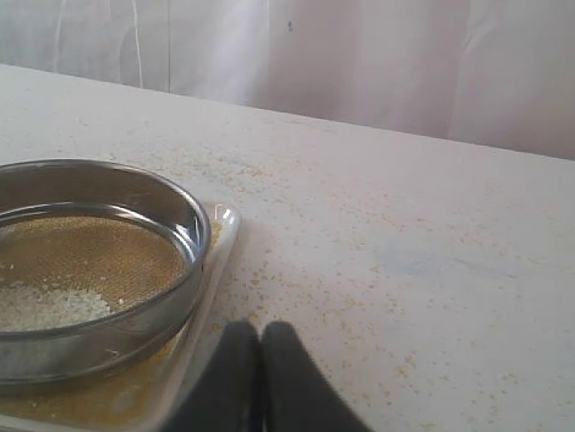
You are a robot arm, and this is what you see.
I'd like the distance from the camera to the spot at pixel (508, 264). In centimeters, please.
50 cm
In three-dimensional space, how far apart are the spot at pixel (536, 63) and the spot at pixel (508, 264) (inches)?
12 in
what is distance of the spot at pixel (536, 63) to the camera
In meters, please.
0.69 m
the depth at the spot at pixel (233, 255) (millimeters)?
477 mm
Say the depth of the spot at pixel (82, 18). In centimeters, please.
87 cm
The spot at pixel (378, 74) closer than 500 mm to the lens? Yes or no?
No
